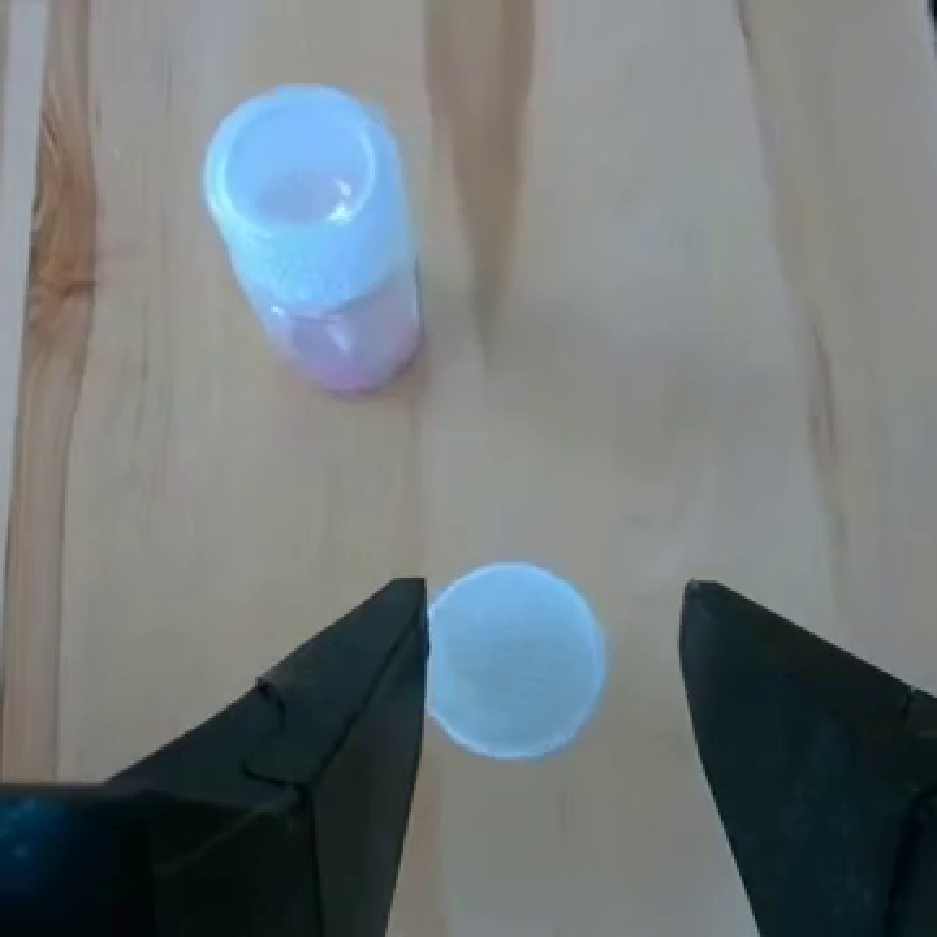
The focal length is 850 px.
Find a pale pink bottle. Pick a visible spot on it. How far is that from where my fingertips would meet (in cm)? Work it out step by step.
Where the fingertips would meet: pixel (570, 623), depth ≈ 11.0 cm
Pale pink bottle: pixel (305, 183), depth ≈ 13.9 cm
Forward = object depth − fingertip depth = 13.9 − 11.0 = 2.9 cm
Right of the fingertips ≈ -4.1 cm
Down from the fingertips ≈ -6.7 cm
Total distance = √(forward² + right² + down²) = √(2.9² + (-4.1)² + (-6.7)²) = 8.4 cm
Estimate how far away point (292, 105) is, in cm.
13.7
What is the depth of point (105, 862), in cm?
3.4
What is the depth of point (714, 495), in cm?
19.2
